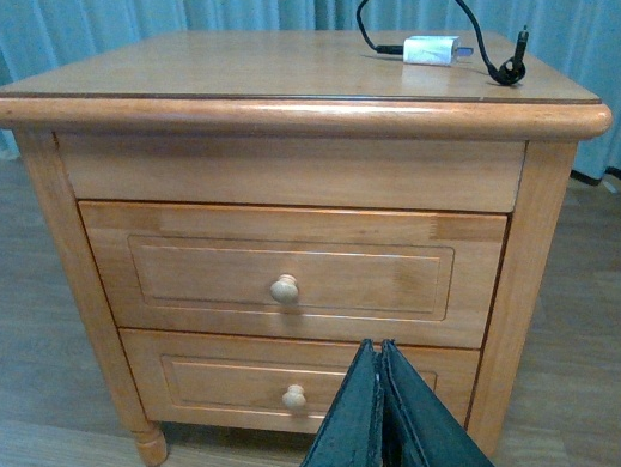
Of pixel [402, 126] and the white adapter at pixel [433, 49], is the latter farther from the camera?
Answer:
Yes.
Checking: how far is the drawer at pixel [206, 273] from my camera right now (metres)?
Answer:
That's 0.453 metres.
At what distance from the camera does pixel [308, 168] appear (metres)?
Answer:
It's about 0.384 metres away.
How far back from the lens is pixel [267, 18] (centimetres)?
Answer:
That's 127.4 centimetres.
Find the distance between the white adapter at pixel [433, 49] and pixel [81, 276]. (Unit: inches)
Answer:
I get 15.8 inches.
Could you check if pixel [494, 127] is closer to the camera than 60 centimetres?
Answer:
Yes.
